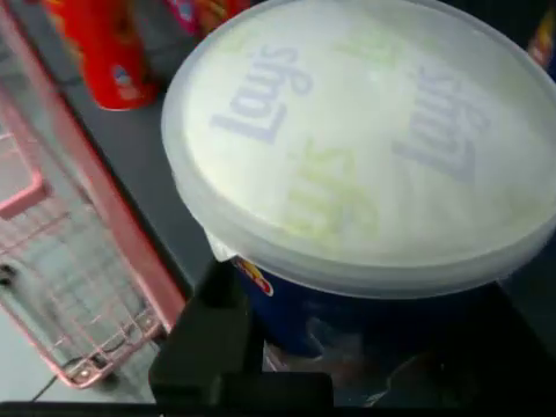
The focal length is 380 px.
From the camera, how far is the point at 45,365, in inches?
Approx. 48 inches
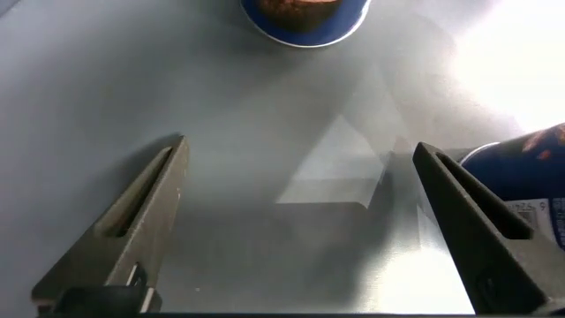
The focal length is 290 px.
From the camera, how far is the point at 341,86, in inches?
Approx. 6 inches
